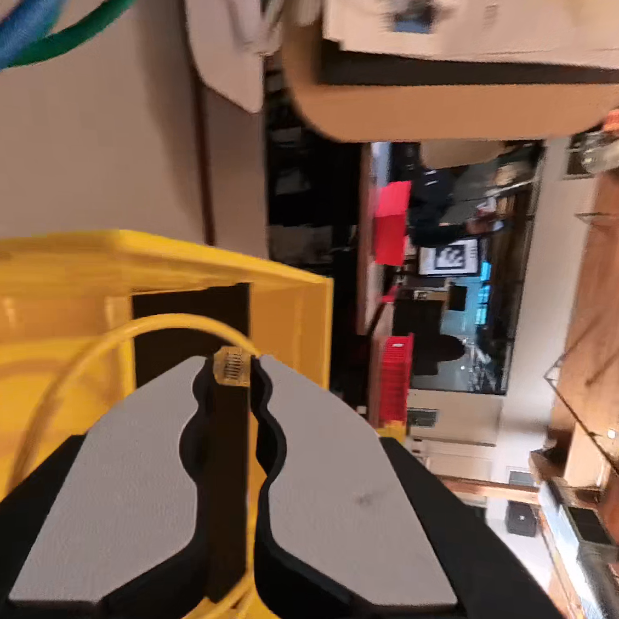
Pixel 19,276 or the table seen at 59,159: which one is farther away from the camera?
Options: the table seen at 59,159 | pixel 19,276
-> the table seen at 59,159
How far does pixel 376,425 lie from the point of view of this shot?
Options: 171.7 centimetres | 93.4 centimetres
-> 171.7 centimetres
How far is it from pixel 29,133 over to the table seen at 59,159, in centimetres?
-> 1.9 centimetres
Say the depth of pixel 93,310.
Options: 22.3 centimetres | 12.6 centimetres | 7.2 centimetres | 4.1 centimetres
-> 22.3 centimetres
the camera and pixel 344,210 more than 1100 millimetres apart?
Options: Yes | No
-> Yes
